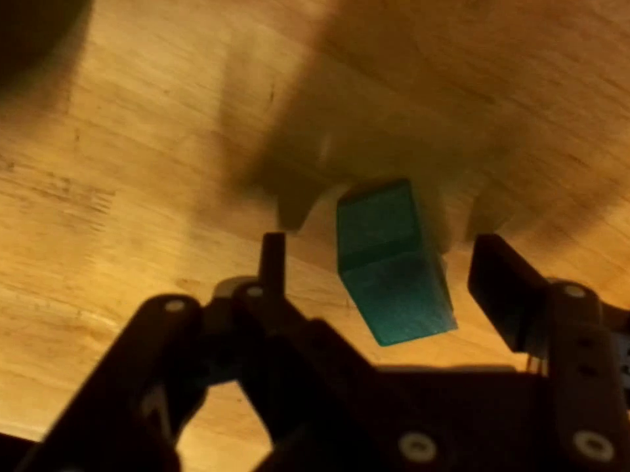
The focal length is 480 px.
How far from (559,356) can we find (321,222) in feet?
0.31

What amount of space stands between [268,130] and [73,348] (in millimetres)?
147

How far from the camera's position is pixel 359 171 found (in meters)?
0.16

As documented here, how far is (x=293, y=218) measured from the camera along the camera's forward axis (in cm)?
17.1

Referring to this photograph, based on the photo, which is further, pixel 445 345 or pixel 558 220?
pixel 445 345

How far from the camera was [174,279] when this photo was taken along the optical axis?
0.628 feet

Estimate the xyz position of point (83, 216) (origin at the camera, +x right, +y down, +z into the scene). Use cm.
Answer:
(-8.5, -0.7, 17.4)

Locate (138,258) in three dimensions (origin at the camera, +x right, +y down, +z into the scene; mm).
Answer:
(-69, 9, 185)

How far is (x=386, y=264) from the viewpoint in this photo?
5.54 inches

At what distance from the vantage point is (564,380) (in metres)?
0.08

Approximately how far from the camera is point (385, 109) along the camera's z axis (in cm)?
14.6

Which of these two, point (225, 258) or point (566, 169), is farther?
point (225, 258)

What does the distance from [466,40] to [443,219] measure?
60 mm

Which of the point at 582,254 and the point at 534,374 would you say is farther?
the point at 582,254

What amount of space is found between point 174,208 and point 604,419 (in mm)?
140

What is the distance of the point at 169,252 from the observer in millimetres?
183

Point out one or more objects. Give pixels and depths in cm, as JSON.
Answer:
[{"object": "table", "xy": [136, 216], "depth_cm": 17.3}]

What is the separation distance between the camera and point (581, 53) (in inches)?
5.33
